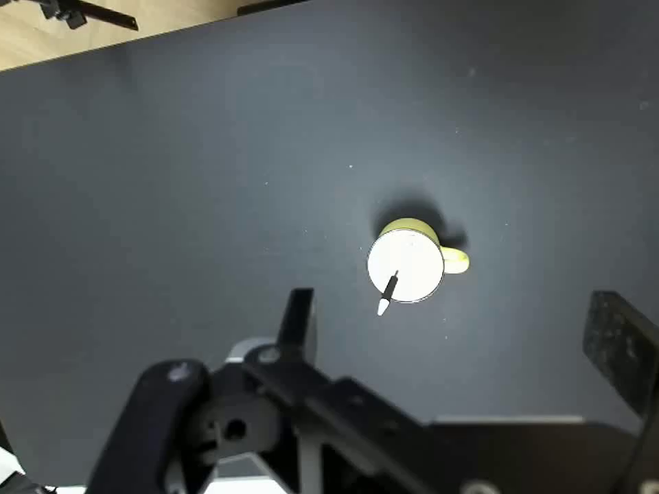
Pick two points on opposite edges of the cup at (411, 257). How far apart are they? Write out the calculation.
Actual size ≈ 9.9 cm
Opposite edges: (373, 284), (438, 239)
Size in the image = √((438 - 373)² + (284 - 239)²) = 79 px
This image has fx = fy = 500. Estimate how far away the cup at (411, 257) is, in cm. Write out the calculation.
Distance = focal length · actual size / size in the image = 500 · 9.9 / 79 = 62.7 cm
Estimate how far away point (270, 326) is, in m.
0.761
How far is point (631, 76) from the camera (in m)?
0.602
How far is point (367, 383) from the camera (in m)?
0.767
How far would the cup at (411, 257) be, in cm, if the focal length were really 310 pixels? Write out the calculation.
Distance = focal length · actual size / size in the image = 310 · 9.9 / 79 = 38.8 cm
